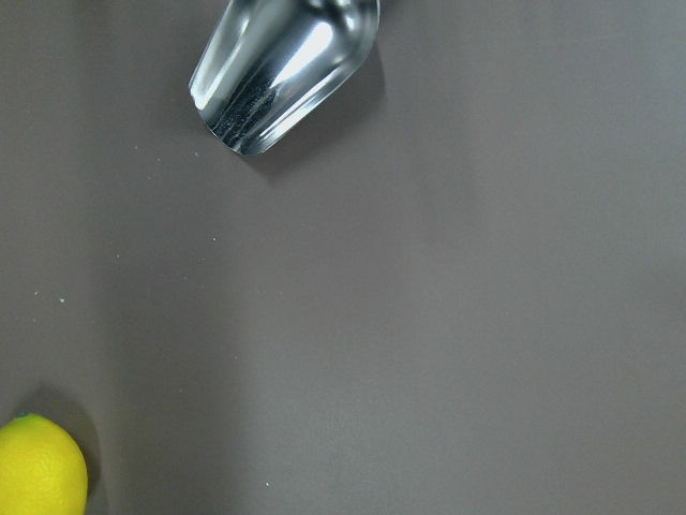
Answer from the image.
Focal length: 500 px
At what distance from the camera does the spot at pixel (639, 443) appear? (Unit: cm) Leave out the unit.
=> 35.4
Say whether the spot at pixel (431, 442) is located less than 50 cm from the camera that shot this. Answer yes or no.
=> Yes
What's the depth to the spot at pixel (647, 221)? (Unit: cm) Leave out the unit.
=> 35.4
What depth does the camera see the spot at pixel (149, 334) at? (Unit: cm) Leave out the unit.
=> 35.7
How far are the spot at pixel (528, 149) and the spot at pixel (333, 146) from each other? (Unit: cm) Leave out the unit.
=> 14.0
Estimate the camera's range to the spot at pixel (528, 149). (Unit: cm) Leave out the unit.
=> 35.5
